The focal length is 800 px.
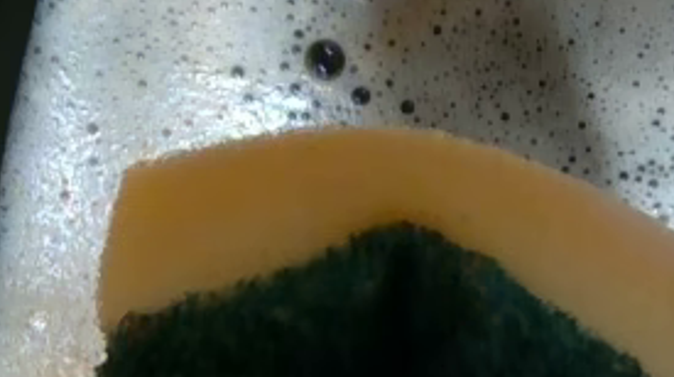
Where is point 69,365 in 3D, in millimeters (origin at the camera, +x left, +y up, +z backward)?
(58, -39, -174)

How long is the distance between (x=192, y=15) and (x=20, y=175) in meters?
0.048

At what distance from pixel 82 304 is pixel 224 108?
0.054 m

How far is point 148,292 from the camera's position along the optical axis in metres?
0.072

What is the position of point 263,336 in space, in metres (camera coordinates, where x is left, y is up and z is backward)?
(0.006, -0.013, -0.068)

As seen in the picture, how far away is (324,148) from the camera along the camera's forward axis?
3.07 inches

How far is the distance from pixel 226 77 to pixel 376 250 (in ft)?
0.284

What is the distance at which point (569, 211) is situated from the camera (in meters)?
0.076

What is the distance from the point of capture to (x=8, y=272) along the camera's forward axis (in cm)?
16.6

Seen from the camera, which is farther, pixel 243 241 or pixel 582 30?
pixel 582 30

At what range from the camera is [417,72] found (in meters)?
0.145

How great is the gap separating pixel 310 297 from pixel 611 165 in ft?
0.311

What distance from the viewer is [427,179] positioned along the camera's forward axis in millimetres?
75

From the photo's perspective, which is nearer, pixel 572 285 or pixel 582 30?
pixel 572 285

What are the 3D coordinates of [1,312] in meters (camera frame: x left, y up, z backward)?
(0.071, -0.026, -0.169)

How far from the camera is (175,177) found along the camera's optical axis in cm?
7.9

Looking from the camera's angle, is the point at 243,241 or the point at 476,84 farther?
the point at 476,84

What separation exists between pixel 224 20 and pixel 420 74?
0.037m

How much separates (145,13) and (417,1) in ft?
0.161

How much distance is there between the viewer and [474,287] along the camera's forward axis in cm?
6.7

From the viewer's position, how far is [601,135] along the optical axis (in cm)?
14.4
